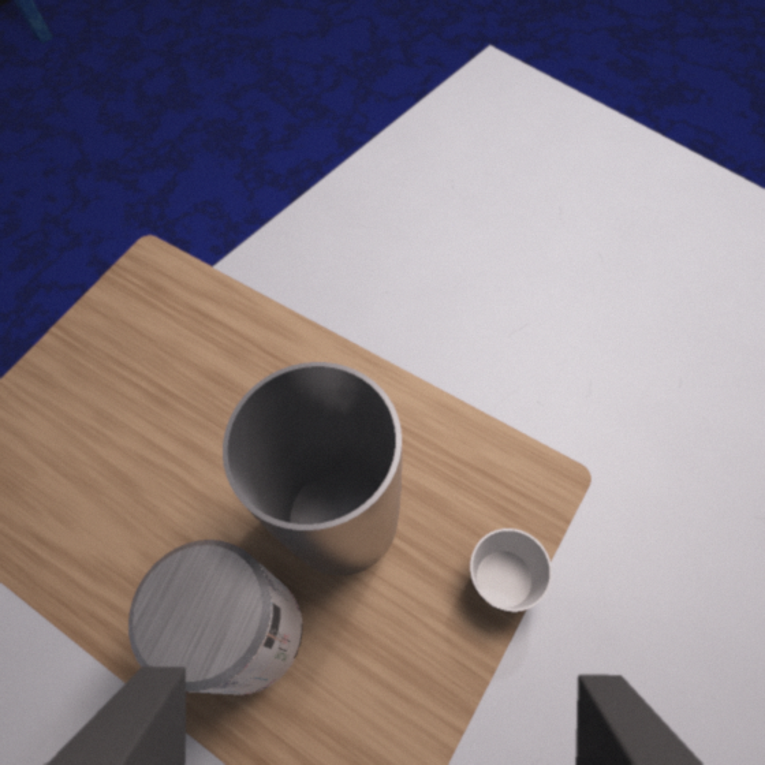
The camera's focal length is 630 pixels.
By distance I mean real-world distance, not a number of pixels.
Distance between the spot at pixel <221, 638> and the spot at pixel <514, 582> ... 20.1 centimetres
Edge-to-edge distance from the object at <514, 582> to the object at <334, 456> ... 5.2 centimetres
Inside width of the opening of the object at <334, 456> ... 8.5 centimetres
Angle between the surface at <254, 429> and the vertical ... 1°
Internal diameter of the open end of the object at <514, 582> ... 4.8 centimetres
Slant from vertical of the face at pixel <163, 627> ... 90°
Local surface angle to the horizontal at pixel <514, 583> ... 0°
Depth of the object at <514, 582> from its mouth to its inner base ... 3.5 centimetres
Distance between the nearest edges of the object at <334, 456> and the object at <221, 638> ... 1.5 centimetres
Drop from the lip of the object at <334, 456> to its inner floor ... 14.8 centimetres
